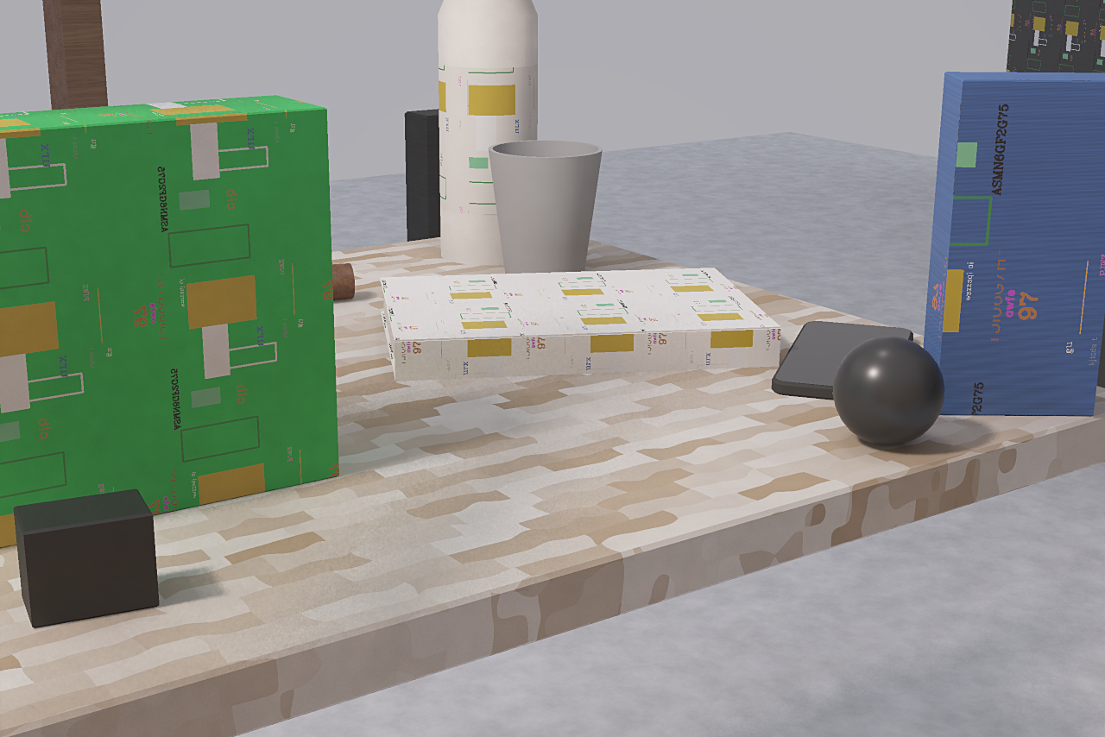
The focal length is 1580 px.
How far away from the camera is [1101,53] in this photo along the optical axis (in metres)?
5.396

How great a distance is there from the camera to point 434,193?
10.267ft

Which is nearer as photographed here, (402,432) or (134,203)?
(134,203)

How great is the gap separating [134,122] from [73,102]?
6.297 ft

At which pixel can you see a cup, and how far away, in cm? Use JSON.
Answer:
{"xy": [545, 203], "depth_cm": 112.7}

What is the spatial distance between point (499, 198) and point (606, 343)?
0.245 metres

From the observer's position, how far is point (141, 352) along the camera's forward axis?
69.9cm

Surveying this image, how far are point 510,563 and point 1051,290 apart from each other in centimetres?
35.8

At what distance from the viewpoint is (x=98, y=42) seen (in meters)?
2.477

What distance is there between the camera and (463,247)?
121.5cm

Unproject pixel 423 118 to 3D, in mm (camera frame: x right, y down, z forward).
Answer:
(-253, -489, 3088)

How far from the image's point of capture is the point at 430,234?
3.146 meters

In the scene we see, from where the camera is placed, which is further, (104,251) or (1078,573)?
(1078,573)

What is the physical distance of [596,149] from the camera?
1163mm

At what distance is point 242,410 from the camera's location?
2.406ft

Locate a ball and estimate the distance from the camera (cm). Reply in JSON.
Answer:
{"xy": [888, 391], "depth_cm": 79.0}

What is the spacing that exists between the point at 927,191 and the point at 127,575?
5390 mm

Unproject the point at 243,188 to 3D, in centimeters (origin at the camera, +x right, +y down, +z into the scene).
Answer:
(-13.9, -8.1, 70.7)

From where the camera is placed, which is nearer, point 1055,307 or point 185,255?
point 185,255
